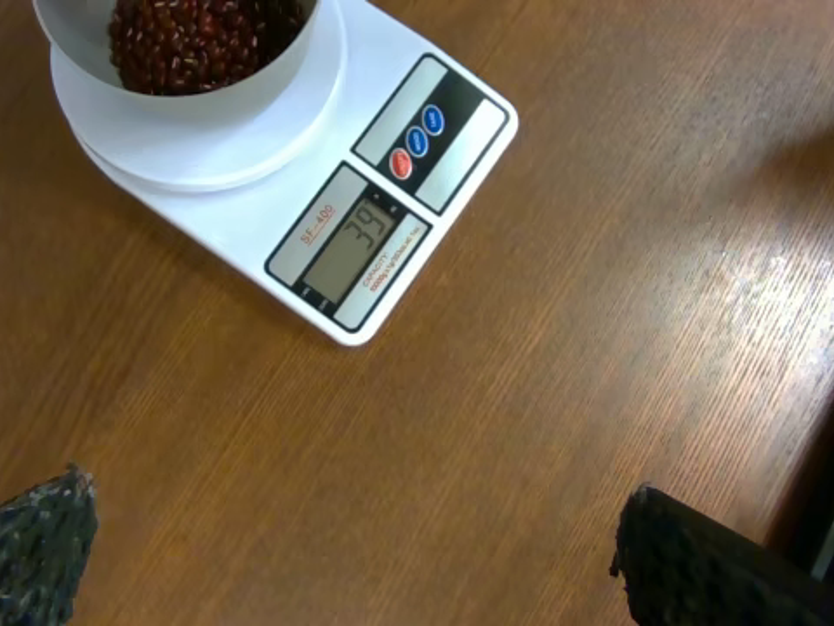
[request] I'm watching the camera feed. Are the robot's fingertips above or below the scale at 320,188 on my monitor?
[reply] Below.
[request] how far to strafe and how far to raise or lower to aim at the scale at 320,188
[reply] Left by 2.2 centimetres, up by 0.5 centimetres.
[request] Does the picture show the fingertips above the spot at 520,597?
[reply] Yes.
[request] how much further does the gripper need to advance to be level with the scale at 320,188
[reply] 20.7 centimetres.
